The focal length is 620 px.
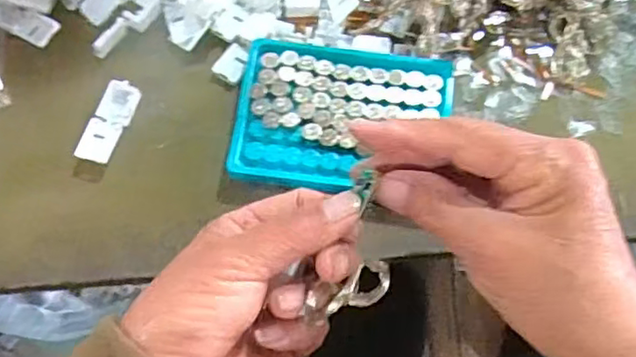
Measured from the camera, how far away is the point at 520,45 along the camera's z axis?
1.366 ft

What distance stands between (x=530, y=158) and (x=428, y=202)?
0.045m

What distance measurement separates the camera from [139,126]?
393mm

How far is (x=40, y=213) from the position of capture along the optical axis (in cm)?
37.8

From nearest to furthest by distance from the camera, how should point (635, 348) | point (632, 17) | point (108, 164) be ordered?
point (635, 348) < point (108, 164) < point (632, 17)

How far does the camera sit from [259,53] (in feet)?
1.295

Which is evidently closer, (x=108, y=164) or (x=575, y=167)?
(x=575, y=167)

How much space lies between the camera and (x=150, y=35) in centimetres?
41.4

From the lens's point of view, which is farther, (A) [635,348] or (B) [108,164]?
(B) [108,164]

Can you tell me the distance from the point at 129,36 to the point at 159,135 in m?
0.075

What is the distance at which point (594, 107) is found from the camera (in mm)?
408

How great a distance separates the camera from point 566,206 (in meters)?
0.227

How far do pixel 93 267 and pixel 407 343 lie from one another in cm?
28.4

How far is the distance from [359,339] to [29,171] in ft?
0.993

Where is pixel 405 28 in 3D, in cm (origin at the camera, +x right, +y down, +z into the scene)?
(5.9, -10.2, 41.9)

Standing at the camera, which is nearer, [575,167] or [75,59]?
[575,167]

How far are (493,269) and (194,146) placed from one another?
221 mm

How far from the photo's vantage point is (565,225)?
227mm

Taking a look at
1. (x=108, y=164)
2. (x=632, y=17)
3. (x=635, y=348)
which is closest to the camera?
(x=635, y=348)

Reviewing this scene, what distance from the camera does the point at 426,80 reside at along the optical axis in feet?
1.274

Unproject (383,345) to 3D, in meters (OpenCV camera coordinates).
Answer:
(0.056, 0.144, 0.535)

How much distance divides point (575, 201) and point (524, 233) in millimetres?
22

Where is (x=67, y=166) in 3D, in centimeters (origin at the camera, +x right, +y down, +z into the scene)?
(-15.6, -0.7, 38.4)
